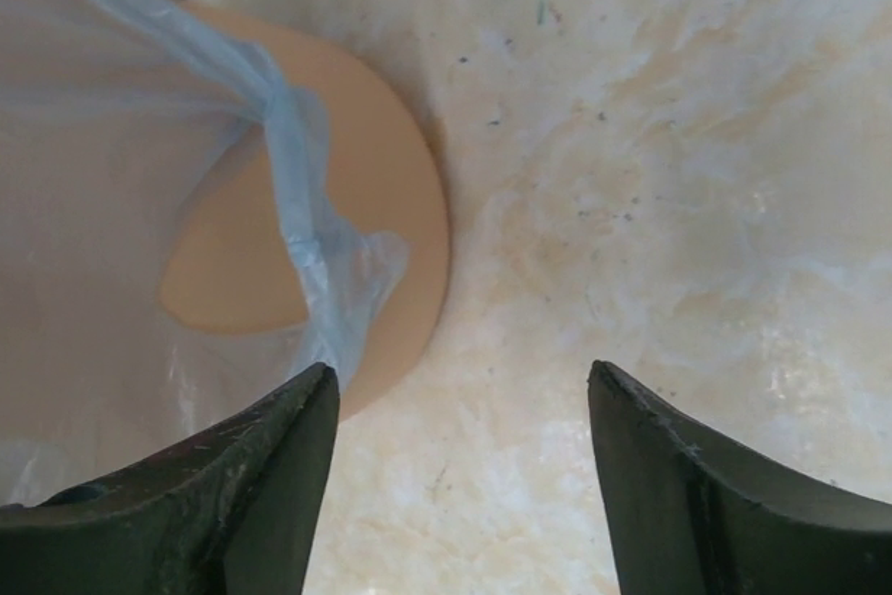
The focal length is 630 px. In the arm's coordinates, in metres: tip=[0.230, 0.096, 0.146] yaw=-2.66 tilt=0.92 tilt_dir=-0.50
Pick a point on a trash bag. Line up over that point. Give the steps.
Trash bag: at (3, 187)
Going straight down, the gripper lands at: (661, 298)
Offset right in the image ≈ -0.101 m
Offset up in the image ≈ 0.043 m
Image right, in the arm's axes = (cos(yaw), sin(yaw)) = (cos(-2.66), sin(-2.66)) = (-0.886, -0.463)
Image up, in the arm's axes = (-sin(yaw), cos(yaw)) = (0.463, -0.886)
Move = offset right * image right + offset up * image up = -0.101 * (-0.886, -0.463) + 0.043 * (0.463, -0.886) = (0.109, 0.009) m
New position = tip + move = (0.230, 0.096) + (0.109, 0.009) = (0.339, 0.105) m
Length of the move = sqrt(0.109^2 + 0.009^2) = 0.109 m
Lined up already (within 0.02 m)? 0.109 >= 0.02, so no
